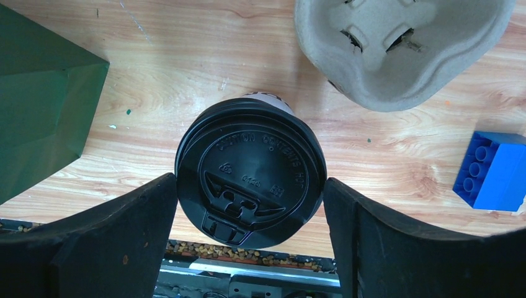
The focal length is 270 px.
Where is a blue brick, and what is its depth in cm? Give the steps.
Pixel: (493, 171)
Endpoints: (488, 209), (493, 132)
Apparent size = √((493 − 488)² + (209 − 132)²) = 77 px
Actual size ≈ 6.9 cm
Distance from the camera = focal length × actual size / apparent size = 270 × 6.9 / 77 = 24.2 cm
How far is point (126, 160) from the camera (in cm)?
28.2
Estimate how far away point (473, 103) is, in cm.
23.5
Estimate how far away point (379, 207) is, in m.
0.096
